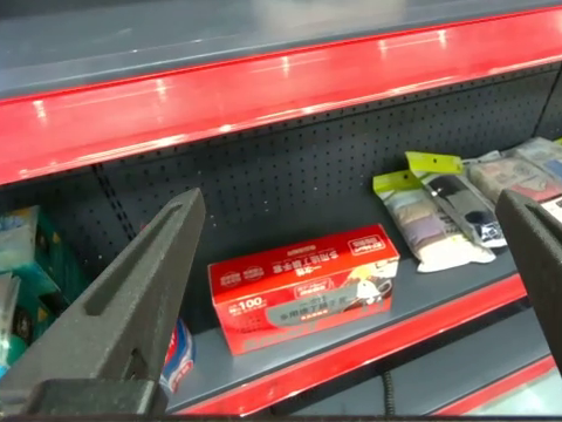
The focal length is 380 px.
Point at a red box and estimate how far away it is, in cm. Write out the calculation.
Position in the image: (294, 288)
Edge pixels: (216, 311), (396, 266)
Size in the image = √((396 − 216)² + (311 − 266)²) = 186 px
True size ≈ 23.5 cm
Depth = focal length × true size ÷ size in the image = 380 × 23.5 ÷ 186 = 48.0 cm
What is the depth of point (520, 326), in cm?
99.2
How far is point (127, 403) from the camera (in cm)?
6.2
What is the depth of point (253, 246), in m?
0.696
